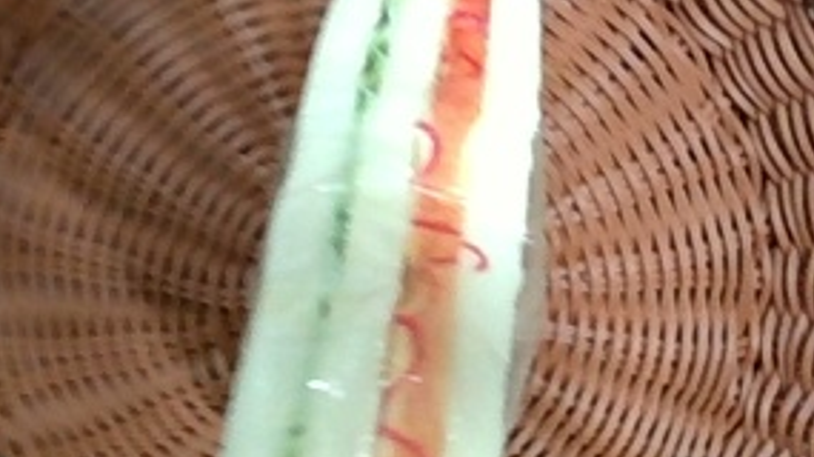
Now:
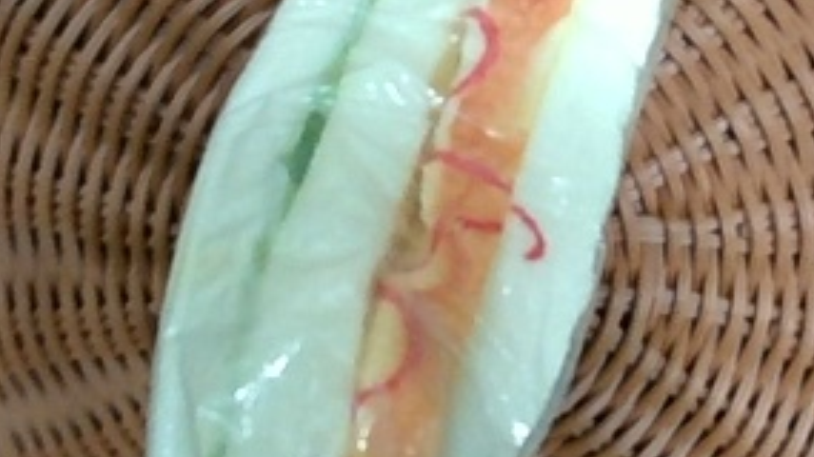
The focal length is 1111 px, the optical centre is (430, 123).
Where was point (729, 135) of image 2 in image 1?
[574, 208]
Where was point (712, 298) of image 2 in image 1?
[563, 325]
